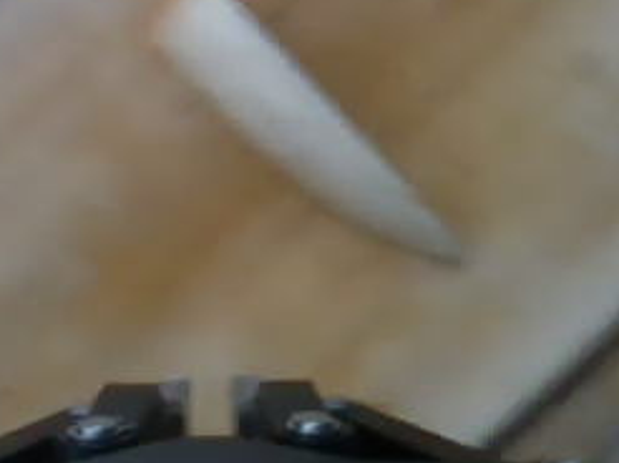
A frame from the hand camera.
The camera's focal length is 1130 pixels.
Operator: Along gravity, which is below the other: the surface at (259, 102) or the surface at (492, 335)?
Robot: surface at (492, 335)
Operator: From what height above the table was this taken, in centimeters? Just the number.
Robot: 45
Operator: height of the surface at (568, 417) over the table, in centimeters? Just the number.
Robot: 0
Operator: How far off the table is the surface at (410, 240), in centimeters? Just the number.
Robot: 3
